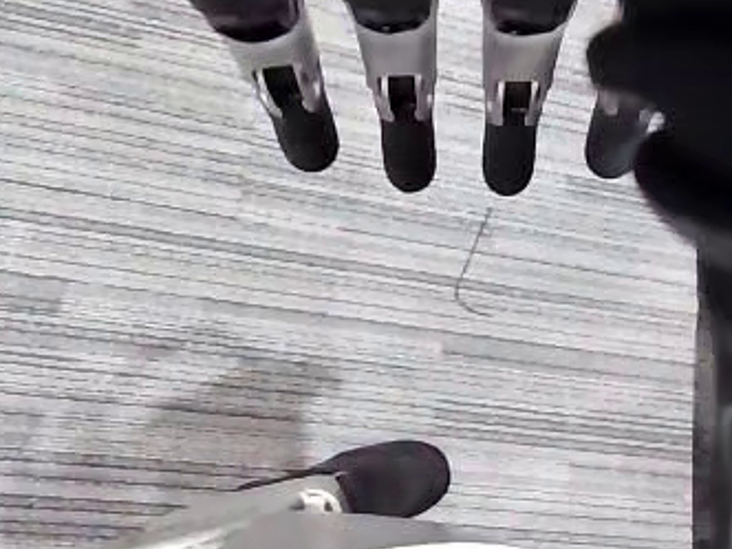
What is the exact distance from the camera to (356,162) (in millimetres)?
647

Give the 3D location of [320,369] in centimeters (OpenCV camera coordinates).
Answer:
(-3.7, 8.3, 58.7)

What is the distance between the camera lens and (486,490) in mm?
563

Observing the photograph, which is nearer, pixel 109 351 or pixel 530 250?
pixel 109 351

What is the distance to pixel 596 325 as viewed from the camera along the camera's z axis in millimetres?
619

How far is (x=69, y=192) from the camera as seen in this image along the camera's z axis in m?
0.610

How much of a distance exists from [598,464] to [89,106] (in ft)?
1.777

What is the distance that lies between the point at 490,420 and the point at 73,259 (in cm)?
37.1

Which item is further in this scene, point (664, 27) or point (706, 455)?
point (706, 455)

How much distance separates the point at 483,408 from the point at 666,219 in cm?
53.4

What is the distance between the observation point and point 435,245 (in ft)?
2.071

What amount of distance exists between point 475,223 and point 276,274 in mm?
191

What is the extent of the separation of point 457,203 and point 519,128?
1.562ft

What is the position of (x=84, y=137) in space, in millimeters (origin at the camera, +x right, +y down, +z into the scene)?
(-228, -111, 624)

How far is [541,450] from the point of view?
1.893ft

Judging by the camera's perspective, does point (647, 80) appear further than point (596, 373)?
No

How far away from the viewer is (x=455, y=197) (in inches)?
25.51

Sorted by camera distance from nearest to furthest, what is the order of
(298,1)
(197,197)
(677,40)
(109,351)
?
(677,40)
(298,1)
(109,351)
(197,197)

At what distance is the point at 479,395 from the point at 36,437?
0.352 meters

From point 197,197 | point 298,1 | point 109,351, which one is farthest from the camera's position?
point 197,197

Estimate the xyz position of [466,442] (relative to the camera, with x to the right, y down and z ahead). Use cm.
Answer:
(8.9, 14.8, 57.5)

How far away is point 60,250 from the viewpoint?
0.597 meters

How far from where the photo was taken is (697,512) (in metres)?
0.567
